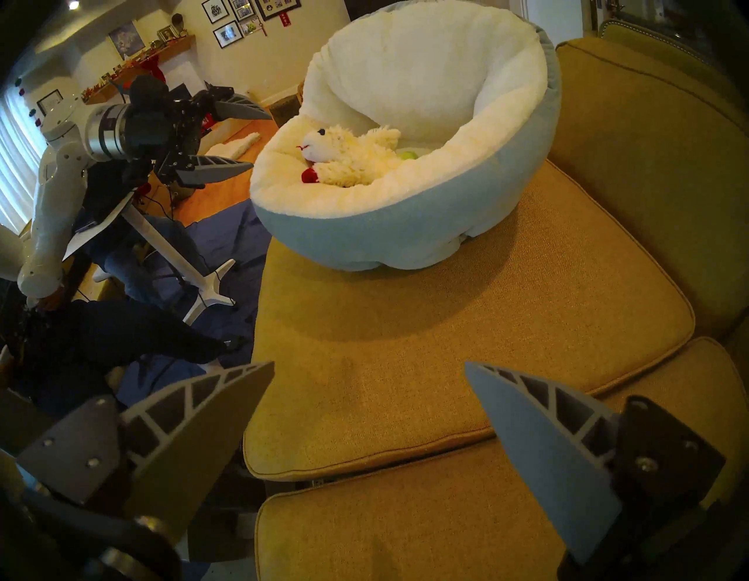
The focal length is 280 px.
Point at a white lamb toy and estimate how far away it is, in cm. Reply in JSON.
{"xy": [347, 160], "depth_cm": 35.7}
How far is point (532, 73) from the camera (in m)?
0.275
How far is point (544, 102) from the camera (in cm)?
27.3
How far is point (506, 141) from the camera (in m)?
0.266
